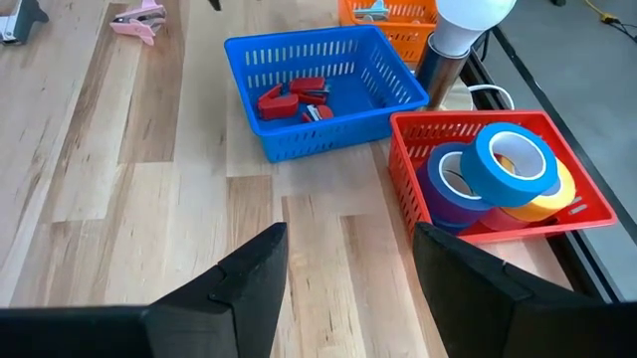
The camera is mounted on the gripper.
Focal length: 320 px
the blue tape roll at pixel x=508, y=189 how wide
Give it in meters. Something like 0.056 meters.
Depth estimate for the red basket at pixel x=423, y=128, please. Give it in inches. Estimated at 10.9 inches.
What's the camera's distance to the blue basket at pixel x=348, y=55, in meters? The camera is 0.339 meters from the blue basket at pixel x=348, y=55.
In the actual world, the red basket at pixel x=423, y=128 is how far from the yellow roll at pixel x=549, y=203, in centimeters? It's about 11.1 centimeters.
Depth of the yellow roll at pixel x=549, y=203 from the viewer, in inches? Roughly 9.5 inches.
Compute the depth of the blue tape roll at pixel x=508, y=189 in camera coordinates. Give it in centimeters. About 21.7 centimeters.
